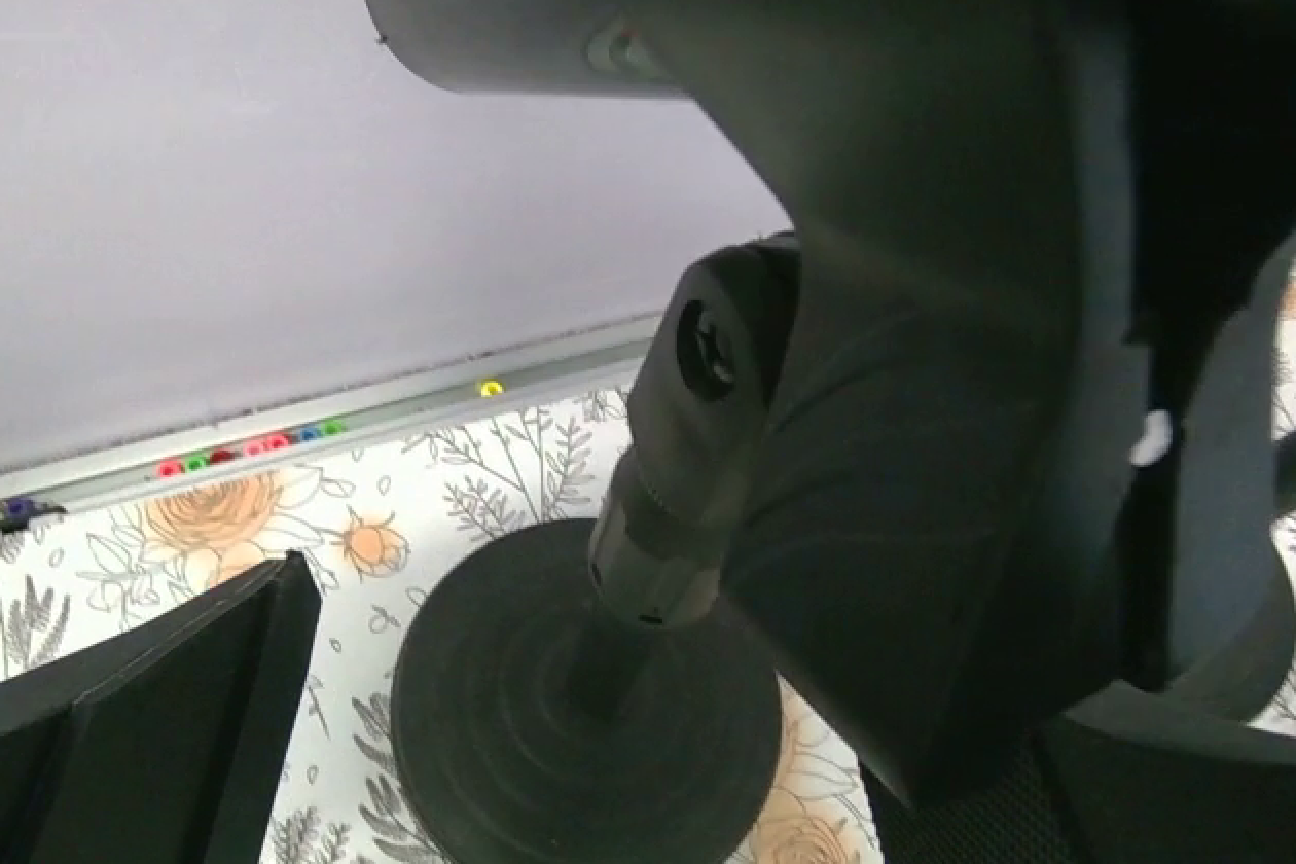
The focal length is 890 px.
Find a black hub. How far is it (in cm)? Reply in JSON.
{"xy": [587, 807], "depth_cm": 23.0}
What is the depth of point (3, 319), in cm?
25.1
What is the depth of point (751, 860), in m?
0.238
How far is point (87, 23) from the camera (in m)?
0.187
